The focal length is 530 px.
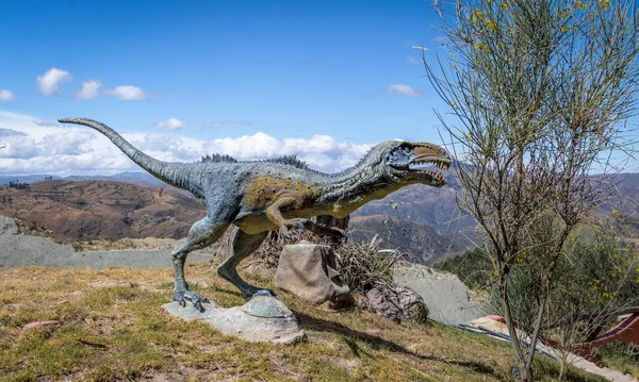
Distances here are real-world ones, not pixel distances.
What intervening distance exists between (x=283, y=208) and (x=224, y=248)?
20.5 ft

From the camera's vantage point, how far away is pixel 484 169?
18.6 feet

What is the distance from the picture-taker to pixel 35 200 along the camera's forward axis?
40.8m

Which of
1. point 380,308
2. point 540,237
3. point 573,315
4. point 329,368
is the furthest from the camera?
point 380,308

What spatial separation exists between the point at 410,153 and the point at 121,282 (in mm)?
4856

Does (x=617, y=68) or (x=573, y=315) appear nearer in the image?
(x=617, y=68)

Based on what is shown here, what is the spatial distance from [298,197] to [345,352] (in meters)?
1.80

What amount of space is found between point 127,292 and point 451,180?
440 cm

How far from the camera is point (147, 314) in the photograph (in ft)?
20.0

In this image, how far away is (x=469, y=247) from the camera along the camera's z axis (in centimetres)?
652

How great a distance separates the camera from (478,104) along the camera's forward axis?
5.61 meters

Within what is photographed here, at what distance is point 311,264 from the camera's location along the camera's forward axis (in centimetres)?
902

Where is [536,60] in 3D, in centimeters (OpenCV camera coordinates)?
(234, -141, 574)

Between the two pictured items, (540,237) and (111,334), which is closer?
(111,334)

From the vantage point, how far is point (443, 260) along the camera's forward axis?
5.75 m

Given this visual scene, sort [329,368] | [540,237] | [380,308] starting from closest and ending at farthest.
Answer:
[329,368] → [540,237] → [380,308]

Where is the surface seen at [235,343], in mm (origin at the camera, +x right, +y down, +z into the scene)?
(-880, 1604, 5598)

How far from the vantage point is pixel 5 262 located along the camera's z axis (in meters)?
11.7

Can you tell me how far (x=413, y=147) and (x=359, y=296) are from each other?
516cm

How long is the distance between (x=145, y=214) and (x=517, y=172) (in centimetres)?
4258

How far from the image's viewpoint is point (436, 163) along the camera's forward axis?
5543 mm

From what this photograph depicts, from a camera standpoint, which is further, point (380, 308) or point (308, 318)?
point (380, 308)

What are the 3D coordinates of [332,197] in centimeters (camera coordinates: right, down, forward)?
(15, 7, 585)
